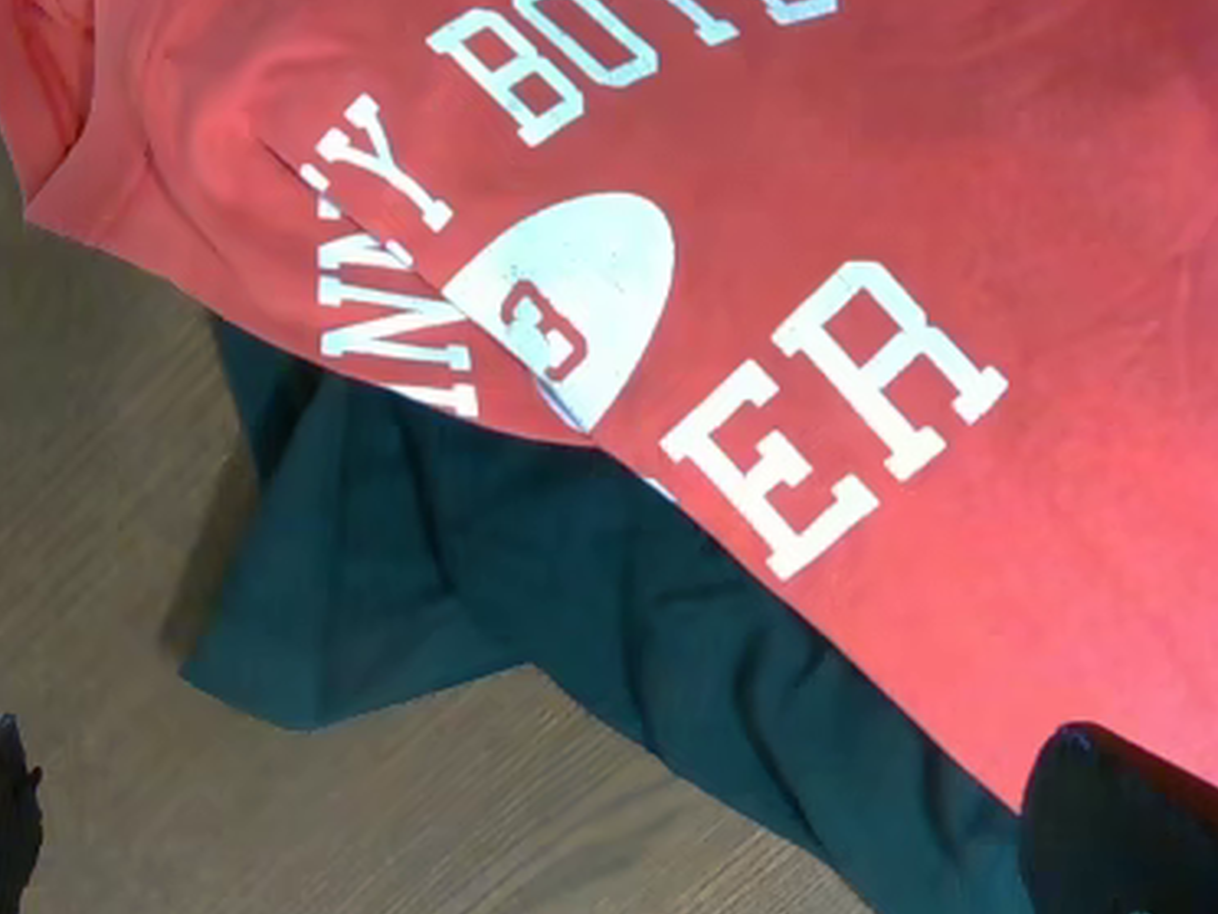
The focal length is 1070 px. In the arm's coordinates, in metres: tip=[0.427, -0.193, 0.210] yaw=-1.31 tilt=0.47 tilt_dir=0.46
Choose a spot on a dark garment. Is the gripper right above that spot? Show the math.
Dark garment: at (460, 552)
Spot straight below the gripper: (601, 529)
Offset right in the picture: about -0.040 m
Offset up in the picture: about -0.008 m
Picture right, in the arm's axes = (cos(yaw), sin(yaw)) = (cos(-1.31), sin(-1.31)) = (0.258, -0.966)
Picture up, in the arm's axes = (-sin(yaw), cos(yaw)) = (0.966, 0.258)
Move = offset right * picture right + offset up * picture up = -0.040 * (0.258, -0.966) + (-0.008) * (0.966, 0.258) = (-0.018, 0.037) m
New position = tip + move = (0.427, -0.193) + (-0.018, 0.037) = (0.409, -0.156) m
Length of the move = sqrt((-0.018)^2 + 0.037^2) = 0.041 m
Lined up (within 0.02 m)? 0.041 >= 0.02, so no
